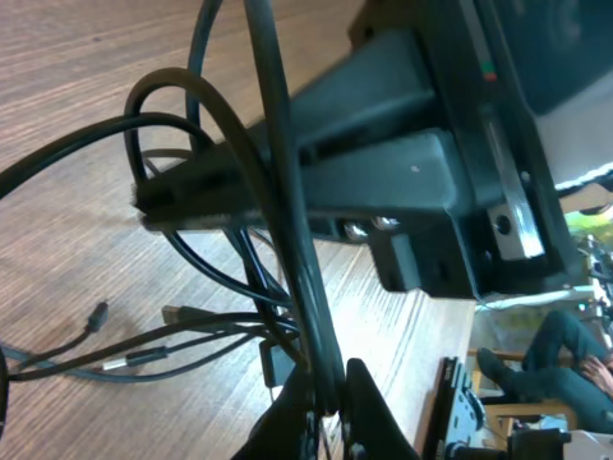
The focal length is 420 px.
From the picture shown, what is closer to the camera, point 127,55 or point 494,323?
point 127,55

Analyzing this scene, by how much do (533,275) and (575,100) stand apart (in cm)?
4.4

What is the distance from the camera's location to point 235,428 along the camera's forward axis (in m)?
0.303

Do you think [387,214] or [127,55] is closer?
[387,214]

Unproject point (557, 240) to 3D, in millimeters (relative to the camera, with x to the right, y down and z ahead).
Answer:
(62, 3, 98)

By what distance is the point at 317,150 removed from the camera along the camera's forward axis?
0.102m

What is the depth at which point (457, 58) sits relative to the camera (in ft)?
0.319

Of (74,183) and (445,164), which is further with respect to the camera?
(74,183)

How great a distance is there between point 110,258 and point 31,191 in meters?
0.057

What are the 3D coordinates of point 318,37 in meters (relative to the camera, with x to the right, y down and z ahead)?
(0.016, -0.242, 0.522)

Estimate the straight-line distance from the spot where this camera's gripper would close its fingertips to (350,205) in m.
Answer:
0.040

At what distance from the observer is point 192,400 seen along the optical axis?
28.4 cm

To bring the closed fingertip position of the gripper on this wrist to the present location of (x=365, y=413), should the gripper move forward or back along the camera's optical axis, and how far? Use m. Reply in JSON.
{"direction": "back", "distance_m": 0.029}

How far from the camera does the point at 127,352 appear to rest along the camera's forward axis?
26.2cm

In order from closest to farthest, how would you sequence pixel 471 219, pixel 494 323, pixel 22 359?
pixel 471 219 < pixel 22 359 < pixel 494 323

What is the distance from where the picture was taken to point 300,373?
82mm

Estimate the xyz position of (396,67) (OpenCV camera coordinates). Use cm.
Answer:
(2.2, -3.9, 9.9)

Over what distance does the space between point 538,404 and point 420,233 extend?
164.3cm

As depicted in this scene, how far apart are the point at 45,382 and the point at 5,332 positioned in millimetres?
33

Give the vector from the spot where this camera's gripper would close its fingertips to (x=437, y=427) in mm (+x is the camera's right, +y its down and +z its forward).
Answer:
(152, 203, 390)

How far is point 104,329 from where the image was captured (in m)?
0.256

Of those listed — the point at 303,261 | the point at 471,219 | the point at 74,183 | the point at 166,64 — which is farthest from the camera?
the point at 166,64

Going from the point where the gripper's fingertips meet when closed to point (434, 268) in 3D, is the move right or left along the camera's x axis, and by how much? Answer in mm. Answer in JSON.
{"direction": "right", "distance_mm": 34}

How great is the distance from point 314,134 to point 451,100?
34 mm

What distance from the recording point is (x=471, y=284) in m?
0.112

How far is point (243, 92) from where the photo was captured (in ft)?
1.298

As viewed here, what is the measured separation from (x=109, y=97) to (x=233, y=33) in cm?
16.2
